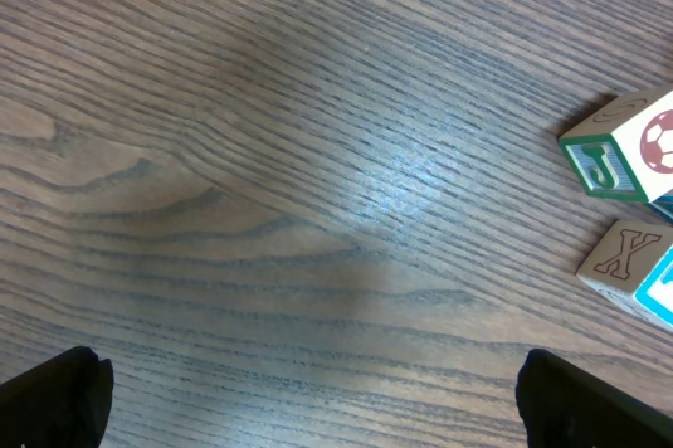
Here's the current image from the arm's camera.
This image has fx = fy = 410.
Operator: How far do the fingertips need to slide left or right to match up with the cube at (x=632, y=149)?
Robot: right 11.3 centimeters
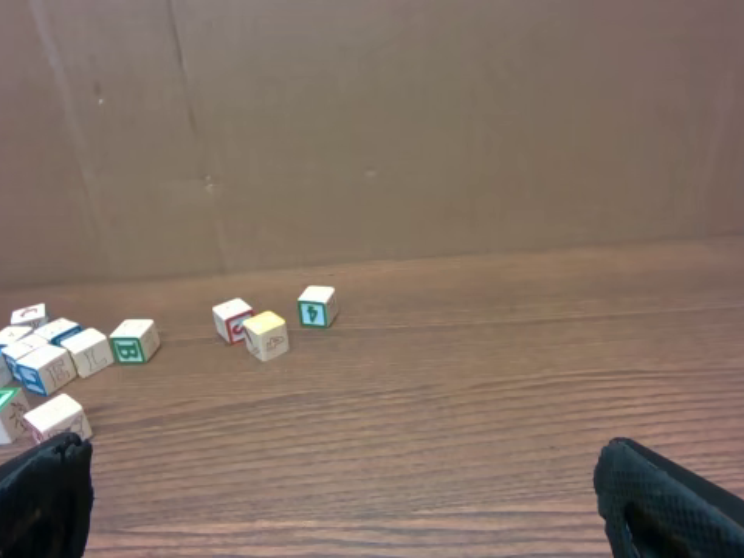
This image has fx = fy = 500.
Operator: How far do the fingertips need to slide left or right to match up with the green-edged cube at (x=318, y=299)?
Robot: left 4.0 centimeters
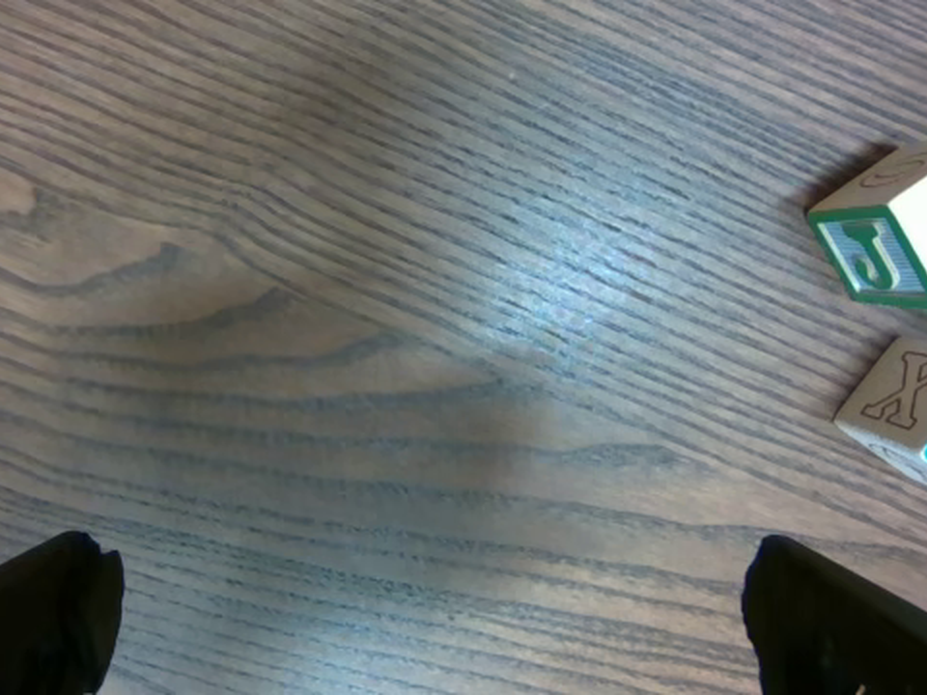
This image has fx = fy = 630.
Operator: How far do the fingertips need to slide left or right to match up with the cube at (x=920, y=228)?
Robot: right 11.3 centimeters
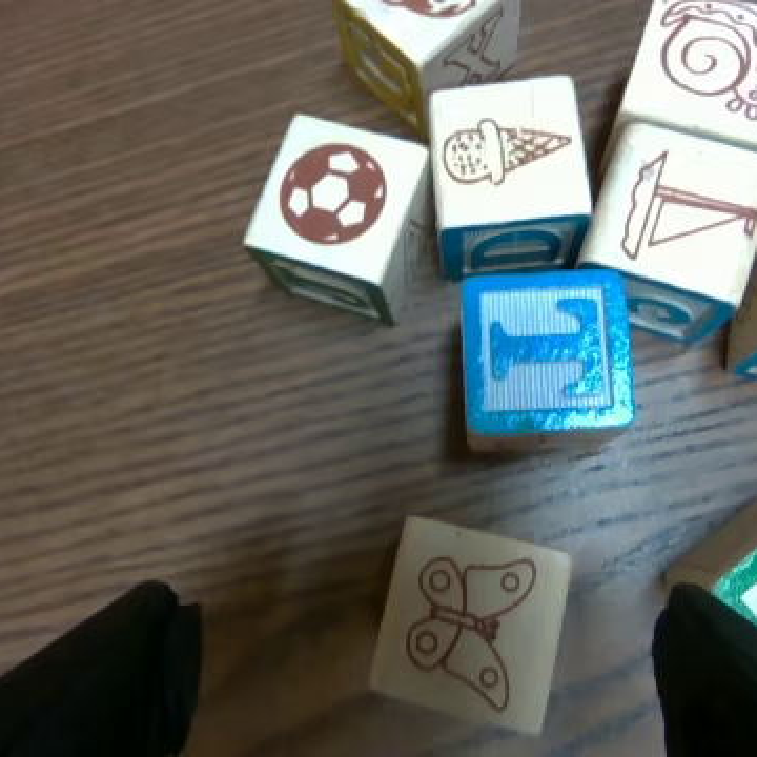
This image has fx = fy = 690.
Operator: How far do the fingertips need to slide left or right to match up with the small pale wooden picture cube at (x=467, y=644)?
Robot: right 1.2 centimeters
